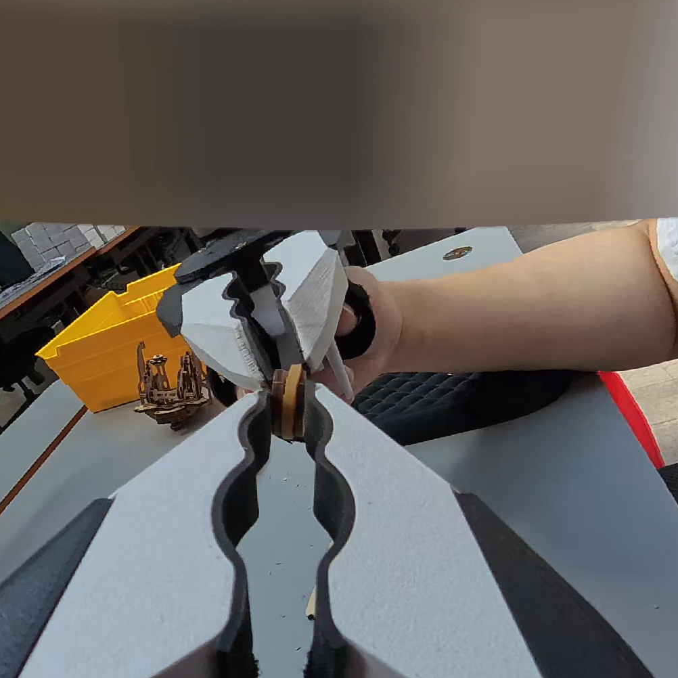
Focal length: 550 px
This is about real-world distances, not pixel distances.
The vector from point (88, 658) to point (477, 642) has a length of 0.050 meters.
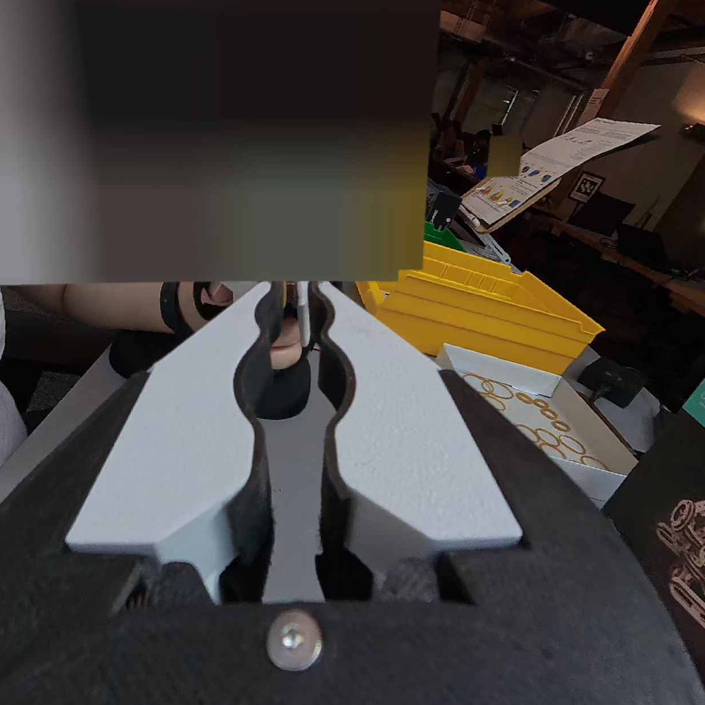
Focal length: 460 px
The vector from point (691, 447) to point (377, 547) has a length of 0.381 meters.
